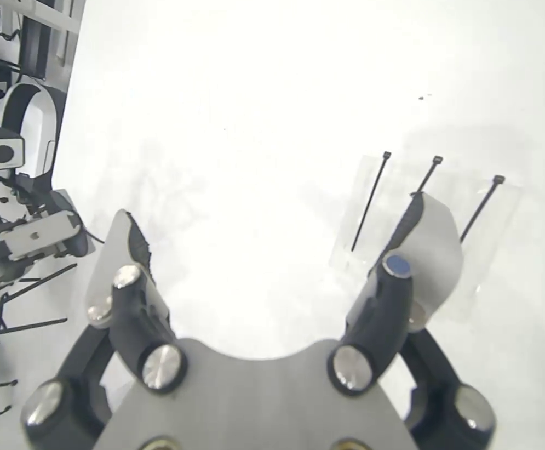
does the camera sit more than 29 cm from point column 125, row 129 yep
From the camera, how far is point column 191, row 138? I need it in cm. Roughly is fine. The camera is 30 cm from point column 191, row 138.
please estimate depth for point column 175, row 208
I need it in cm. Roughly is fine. Depth: 33 cm.
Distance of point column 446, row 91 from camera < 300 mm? yep
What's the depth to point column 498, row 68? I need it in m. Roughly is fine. It's 0.17 m away.
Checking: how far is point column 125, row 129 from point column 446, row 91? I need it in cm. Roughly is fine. That's roughly 41 cm.
